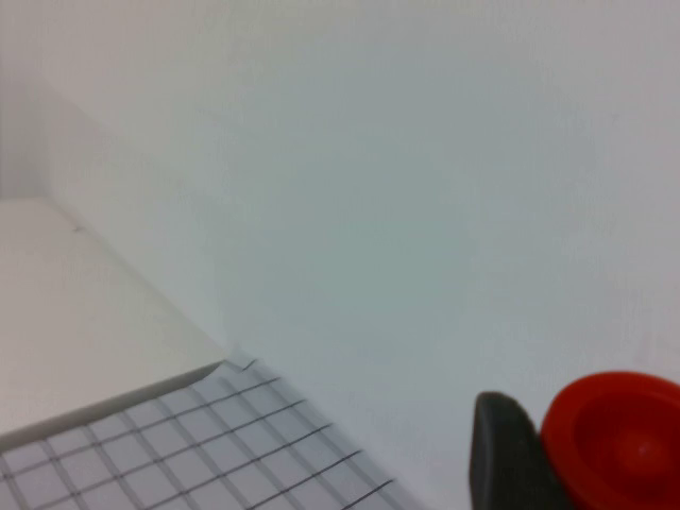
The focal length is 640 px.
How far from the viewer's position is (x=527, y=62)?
46.0 centimetres

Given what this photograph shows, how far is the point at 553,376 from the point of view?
0.499 meters

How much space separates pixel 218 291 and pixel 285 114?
0.839 feet

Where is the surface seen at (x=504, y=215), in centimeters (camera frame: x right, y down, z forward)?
(13.4, -3.8, 50.1)

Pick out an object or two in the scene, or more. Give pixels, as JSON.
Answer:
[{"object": "round-capped red test tube", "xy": [622, 440]}]

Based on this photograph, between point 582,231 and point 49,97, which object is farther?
point 49,97

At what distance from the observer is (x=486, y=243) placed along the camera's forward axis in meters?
0.518

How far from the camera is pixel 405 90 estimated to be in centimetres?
54.2

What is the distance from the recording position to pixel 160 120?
2.688ft

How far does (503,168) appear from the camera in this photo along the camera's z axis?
49.3 cm

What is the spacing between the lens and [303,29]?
0.610 m

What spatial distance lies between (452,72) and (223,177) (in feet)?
1.083

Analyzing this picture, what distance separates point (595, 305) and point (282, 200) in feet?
1.113

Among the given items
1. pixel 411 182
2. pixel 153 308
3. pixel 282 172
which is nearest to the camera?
pixel 411 182

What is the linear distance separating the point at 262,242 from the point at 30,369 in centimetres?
30.6

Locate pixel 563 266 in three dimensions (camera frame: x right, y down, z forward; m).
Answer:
(0.171, 0.001, 0.476)

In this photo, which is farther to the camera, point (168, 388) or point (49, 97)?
point (49, 97)

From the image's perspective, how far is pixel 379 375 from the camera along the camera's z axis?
628 millimetres
